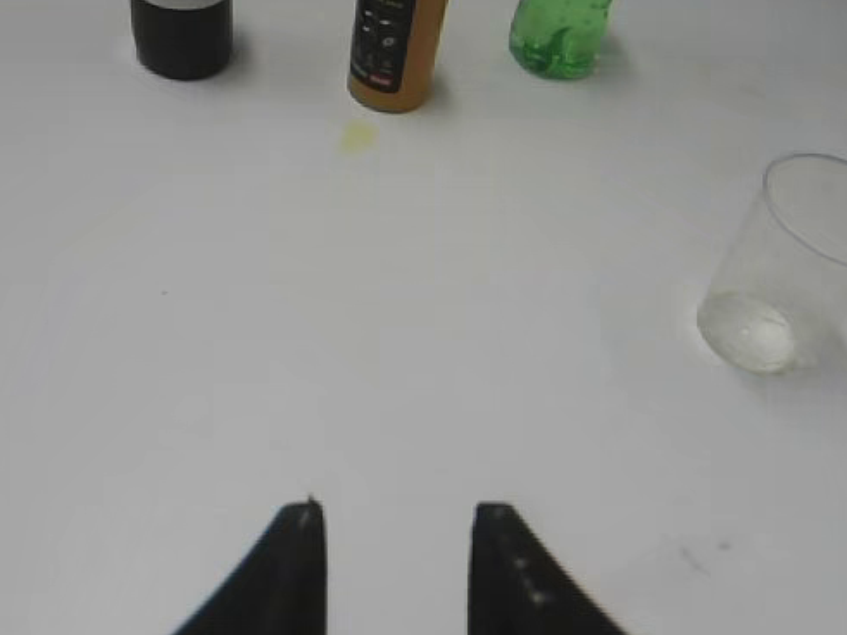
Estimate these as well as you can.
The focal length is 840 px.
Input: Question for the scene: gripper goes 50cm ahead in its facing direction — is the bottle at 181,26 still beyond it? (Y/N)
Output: N
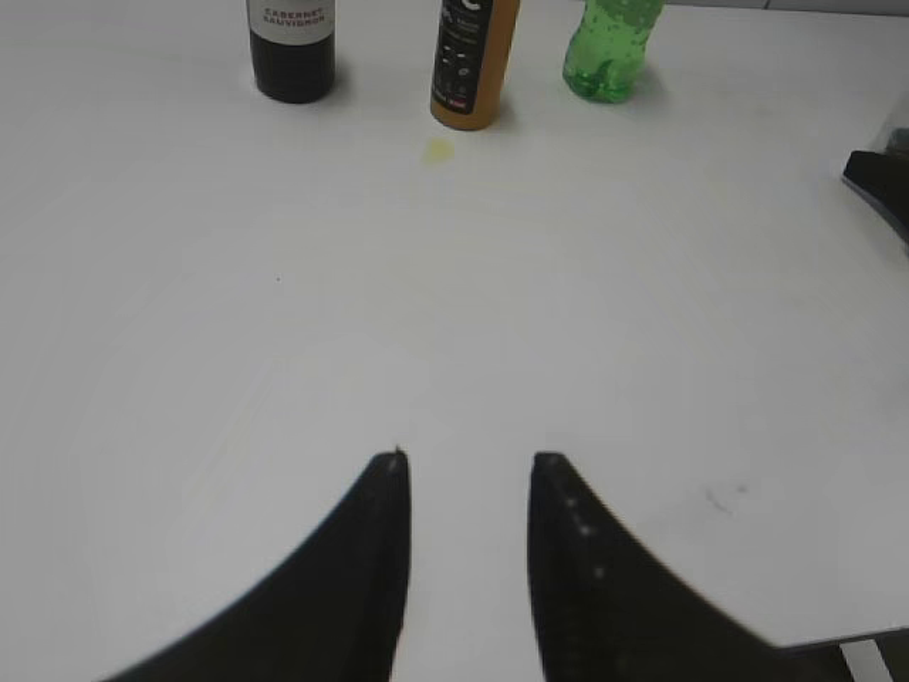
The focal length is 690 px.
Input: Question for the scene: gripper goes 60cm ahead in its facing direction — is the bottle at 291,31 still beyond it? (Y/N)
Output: N
